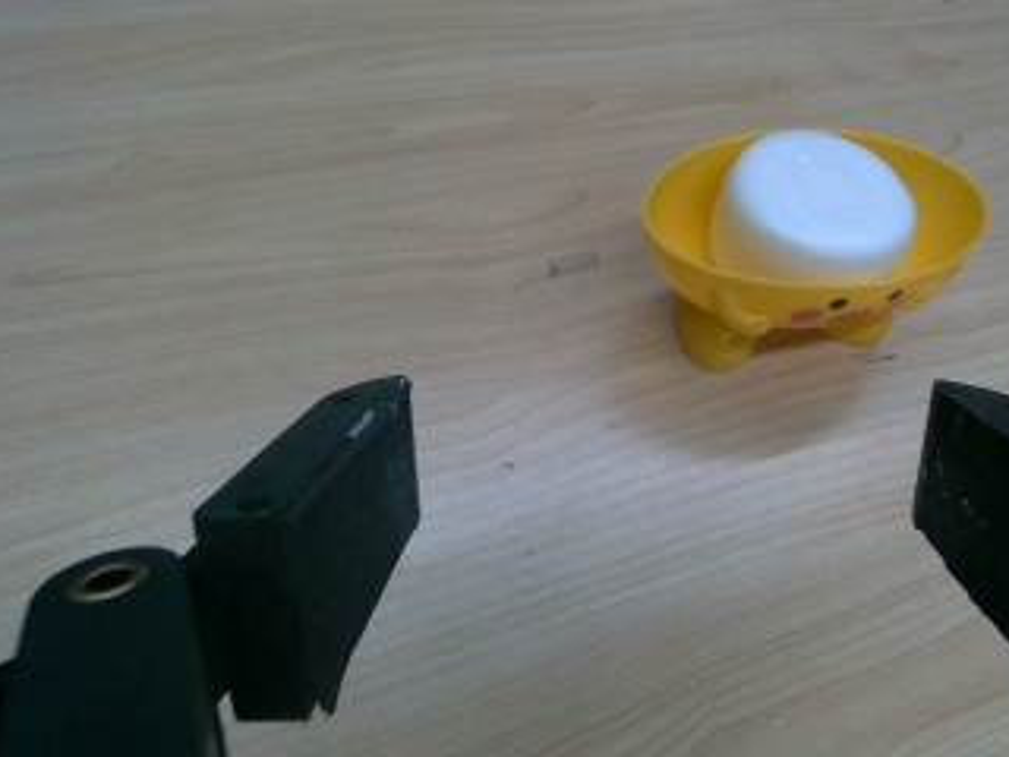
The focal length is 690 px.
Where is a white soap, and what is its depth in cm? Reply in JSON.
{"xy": [808, 200], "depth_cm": 21.9}
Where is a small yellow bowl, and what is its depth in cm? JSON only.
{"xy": [944, 253], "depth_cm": 23.6}
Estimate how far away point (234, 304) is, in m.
0.248
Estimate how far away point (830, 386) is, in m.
0.259
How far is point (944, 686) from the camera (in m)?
0.202
